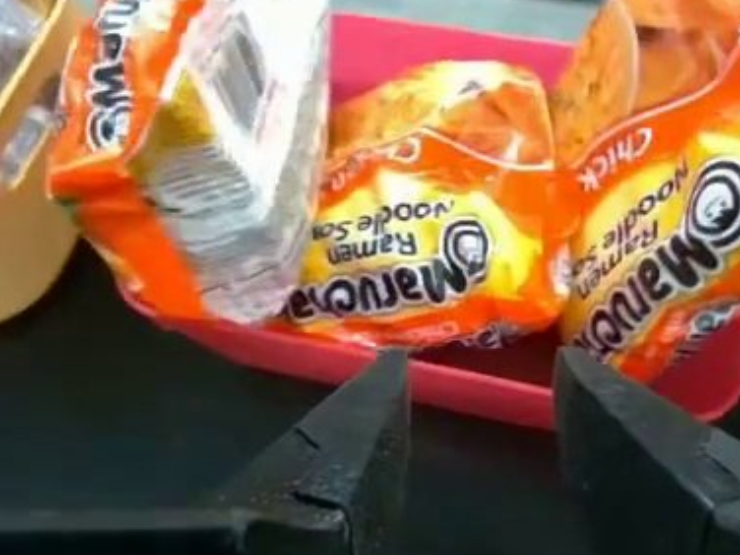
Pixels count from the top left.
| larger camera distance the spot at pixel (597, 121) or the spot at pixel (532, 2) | spot at pixel (532, 2) |
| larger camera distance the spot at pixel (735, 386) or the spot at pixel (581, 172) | spot at pixel (581, 172) |
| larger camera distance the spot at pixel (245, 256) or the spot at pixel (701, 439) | spot at pixel (245, 256) |
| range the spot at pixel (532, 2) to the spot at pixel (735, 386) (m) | 0.234 |
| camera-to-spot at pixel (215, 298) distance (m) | 0.187 |
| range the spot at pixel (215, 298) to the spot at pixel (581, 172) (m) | 0.117 |
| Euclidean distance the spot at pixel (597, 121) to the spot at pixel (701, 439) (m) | 0.145 |
